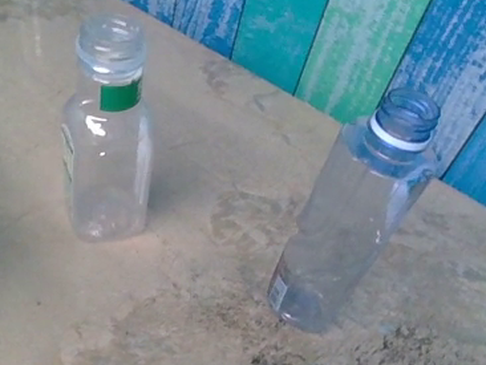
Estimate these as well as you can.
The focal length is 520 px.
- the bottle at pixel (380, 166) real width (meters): 0.051
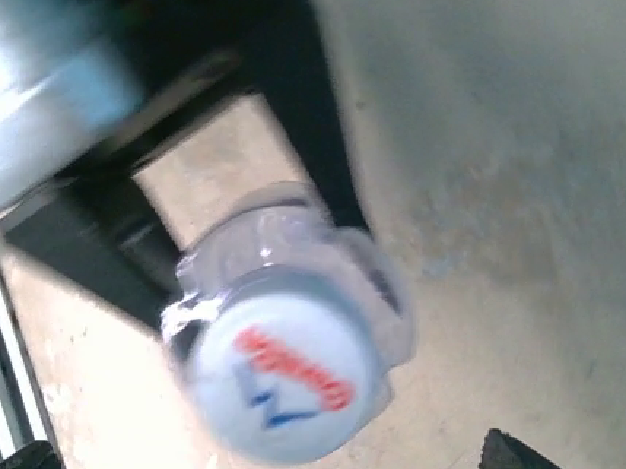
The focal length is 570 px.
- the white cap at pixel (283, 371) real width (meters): 0.031
